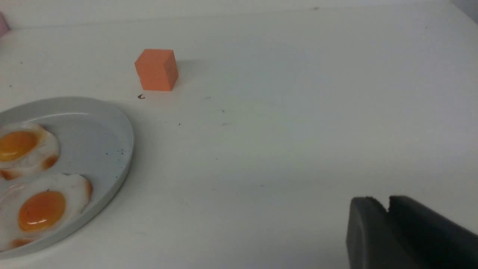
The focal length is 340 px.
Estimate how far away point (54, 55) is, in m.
0.481
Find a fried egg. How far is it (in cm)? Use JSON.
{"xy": [28, 144], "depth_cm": 33.2}
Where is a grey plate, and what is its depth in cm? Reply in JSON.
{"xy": [88, 124], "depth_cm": 35.9}
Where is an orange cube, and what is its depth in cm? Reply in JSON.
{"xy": [155, 64], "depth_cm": 37.8}
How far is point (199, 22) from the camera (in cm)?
53.2
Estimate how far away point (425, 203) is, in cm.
26.5
